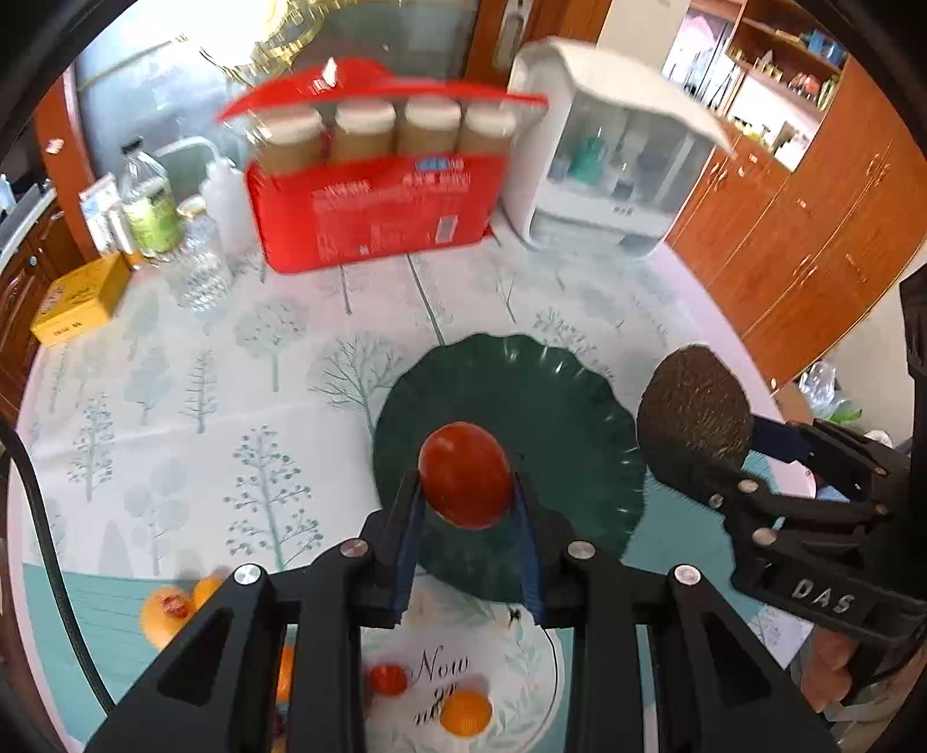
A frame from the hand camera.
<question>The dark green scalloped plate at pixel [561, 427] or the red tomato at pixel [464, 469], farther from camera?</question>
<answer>I'd go with the dark green scalloped plate.</answer>
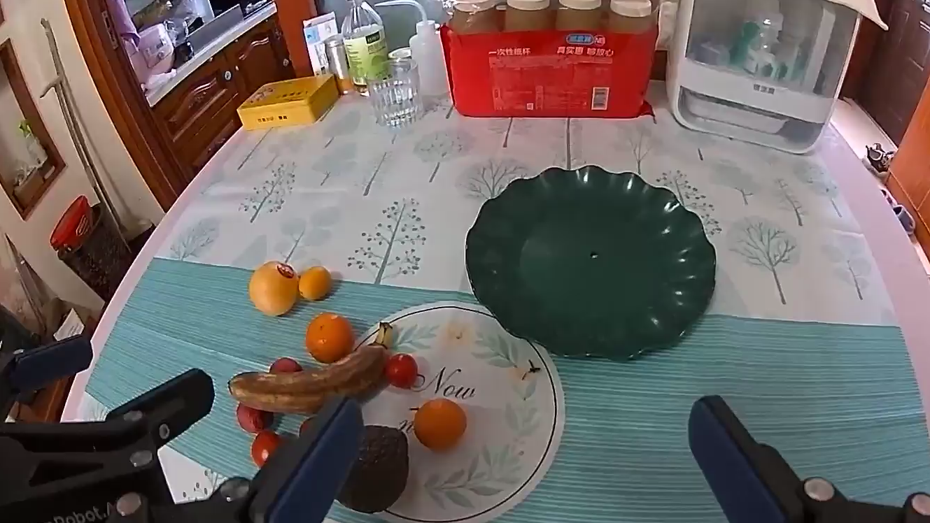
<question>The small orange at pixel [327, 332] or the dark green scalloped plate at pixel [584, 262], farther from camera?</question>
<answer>I'd go with the dark green scalloped plate.</answer>
